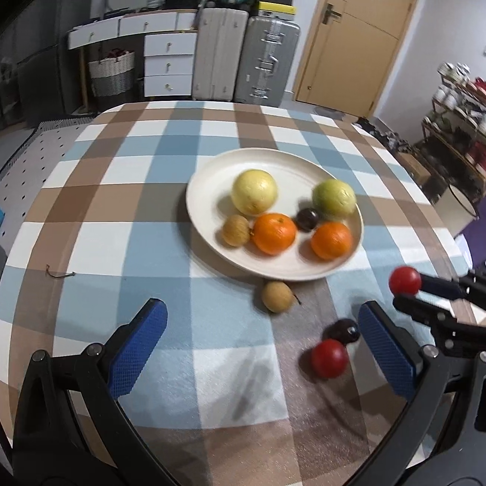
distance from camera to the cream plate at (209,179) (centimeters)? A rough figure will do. 26cm.
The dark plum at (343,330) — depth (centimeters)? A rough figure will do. 17cm.
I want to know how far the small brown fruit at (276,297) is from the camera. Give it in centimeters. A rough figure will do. 18cm.
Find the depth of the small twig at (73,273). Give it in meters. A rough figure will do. 0.16m.
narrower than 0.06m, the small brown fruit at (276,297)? Yes.
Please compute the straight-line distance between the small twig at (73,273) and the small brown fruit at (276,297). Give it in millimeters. 194mm.
